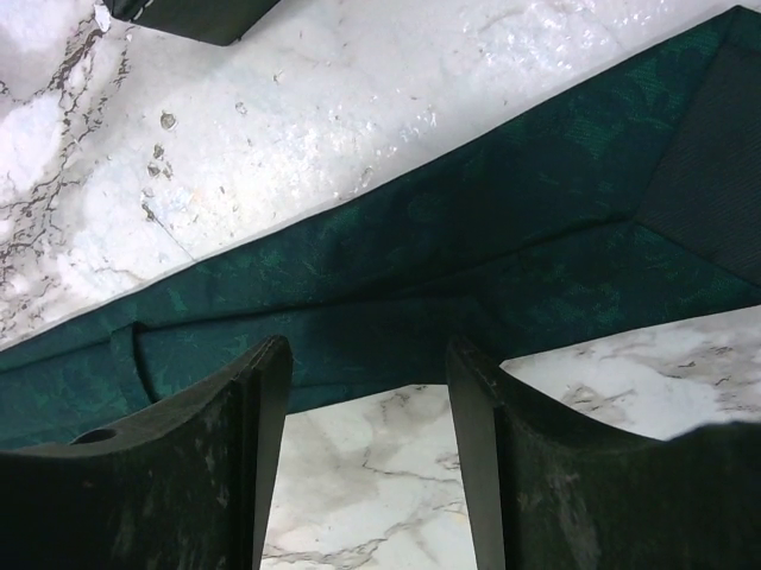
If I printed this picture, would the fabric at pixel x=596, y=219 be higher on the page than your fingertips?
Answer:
Yes.
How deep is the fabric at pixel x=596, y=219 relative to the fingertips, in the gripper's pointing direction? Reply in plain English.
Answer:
Along the gripper's pointing direction, the fabric at pixel x=596, y=219 lies ahead of the fingertips by 2.5 cm.
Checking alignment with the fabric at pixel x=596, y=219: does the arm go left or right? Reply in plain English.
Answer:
To center on the fabric at pixel x=596, y=219, the arm must translate right.
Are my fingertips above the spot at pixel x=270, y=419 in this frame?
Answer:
Yes.
